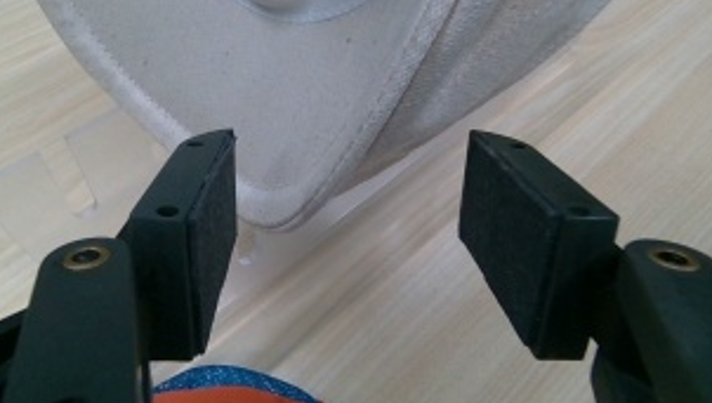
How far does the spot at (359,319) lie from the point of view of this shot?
8.4 inches
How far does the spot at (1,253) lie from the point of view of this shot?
9.0 inches
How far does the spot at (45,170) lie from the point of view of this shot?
7.1 inches
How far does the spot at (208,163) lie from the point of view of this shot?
3.6 inches
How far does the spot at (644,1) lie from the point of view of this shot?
13.4 inches
